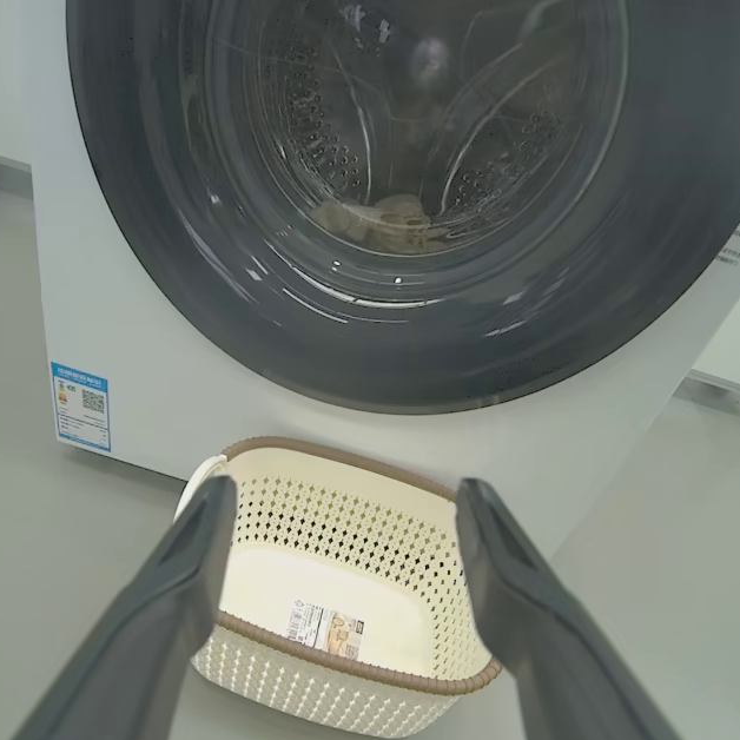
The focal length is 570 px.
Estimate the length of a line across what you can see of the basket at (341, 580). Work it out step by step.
Physical span ~ 24.4 cm
Edges: (308, 719), (370, 461)
Apparent span = sqrt((370 - 308)**2 + (719 - 461)**2) = 265 px
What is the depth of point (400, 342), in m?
0.478
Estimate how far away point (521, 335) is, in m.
0.448
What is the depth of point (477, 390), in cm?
47.4
